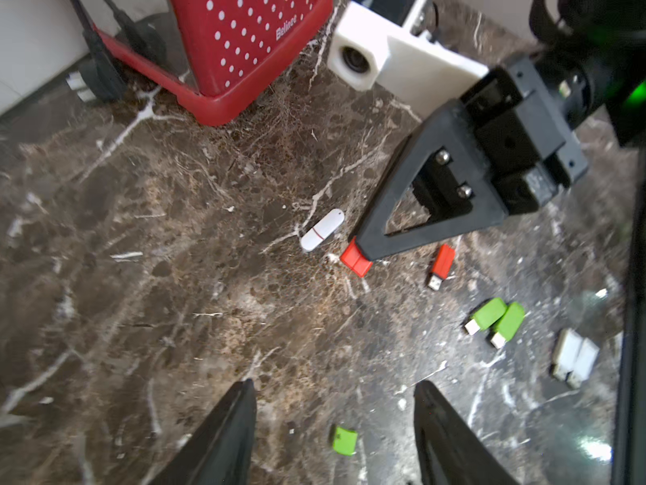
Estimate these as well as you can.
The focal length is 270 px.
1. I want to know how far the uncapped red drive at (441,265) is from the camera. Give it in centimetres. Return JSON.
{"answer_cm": 30}
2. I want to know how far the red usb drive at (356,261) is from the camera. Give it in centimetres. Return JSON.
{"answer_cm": 15}
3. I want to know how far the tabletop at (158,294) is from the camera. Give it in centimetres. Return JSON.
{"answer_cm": 26}
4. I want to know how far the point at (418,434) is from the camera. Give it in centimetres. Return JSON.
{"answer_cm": 9}
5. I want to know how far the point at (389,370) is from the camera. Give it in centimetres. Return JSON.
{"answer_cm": 27}
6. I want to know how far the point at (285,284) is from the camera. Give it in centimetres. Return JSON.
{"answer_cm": 28}
